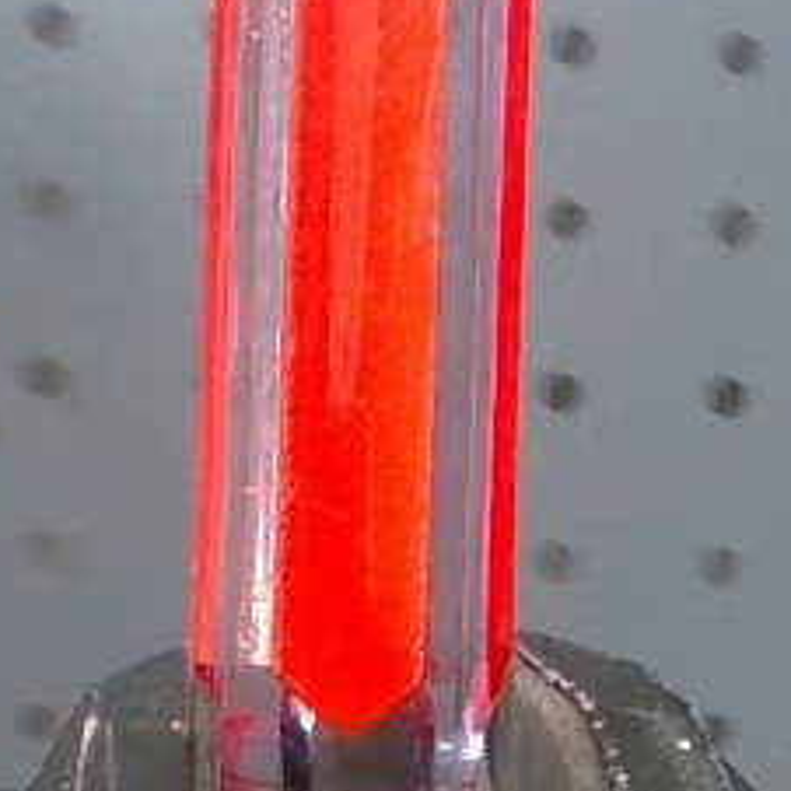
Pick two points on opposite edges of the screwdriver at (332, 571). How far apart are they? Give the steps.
Physical size ≈ 2.4 cm
Endpoints: (193, 566), (512, 579)
Apparent size = √((512 - 193)² + (579 - 566)²) = 319 px
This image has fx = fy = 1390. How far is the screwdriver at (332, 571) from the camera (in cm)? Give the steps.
Depth = focal length × physical size / apparent size = 1390 × 2.4 / 319 = 10.5 cm
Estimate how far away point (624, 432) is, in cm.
19.4
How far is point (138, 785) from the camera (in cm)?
8.2
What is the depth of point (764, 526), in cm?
19.7
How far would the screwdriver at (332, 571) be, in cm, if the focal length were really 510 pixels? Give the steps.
Depth = focal length × physical size / apparent size = 510 × 2.4 / 319 = 3.8 cm
